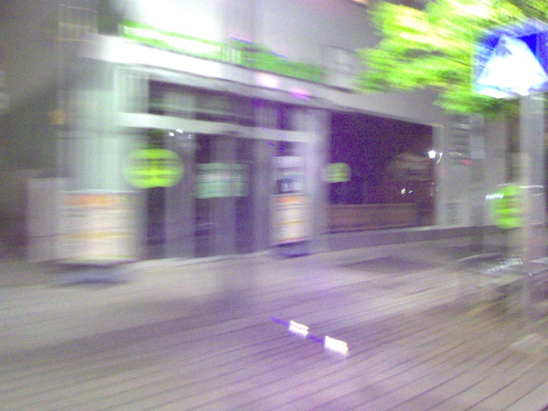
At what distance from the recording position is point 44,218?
23.0 feet

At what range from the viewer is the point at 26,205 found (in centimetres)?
788

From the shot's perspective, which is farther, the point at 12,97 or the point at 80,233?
the point at 12,97

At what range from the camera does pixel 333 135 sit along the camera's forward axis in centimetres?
1645

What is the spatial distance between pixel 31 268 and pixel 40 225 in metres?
0.73

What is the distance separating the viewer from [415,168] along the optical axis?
508 inches

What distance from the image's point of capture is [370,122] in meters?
14.0

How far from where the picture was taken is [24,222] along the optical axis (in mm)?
8050

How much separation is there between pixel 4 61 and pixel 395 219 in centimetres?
991

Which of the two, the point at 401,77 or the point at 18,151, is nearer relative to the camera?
the point at 401,77

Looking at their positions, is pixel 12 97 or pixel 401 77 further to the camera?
pixel 12 97

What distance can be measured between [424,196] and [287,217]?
5.32 metres

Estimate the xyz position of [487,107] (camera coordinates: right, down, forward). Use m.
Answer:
(2.31, -1.02, 5.01)

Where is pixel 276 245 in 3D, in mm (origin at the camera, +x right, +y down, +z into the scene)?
(66, 762, 9488)

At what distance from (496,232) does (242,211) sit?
36.8ft

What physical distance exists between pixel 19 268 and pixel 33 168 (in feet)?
5.82

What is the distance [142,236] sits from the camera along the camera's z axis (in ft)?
42.3

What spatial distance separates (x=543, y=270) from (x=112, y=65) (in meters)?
7.77

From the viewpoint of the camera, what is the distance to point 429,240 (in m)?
11.6

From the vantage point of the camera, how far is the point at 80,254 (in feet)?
20.7

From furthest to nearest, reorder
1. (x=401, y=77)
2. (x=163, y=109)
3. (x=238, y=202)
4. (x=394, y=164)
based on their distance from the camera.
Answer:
(x=394, y=164) → (x=163, y=109) → (x=401, y=77) → (x=238, y=202)

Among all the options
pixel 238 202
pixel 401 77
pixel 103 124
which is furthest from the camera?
pixel 103 124

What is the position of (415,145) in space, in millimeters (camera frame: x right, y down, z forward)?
(3933, -1608, 12923)
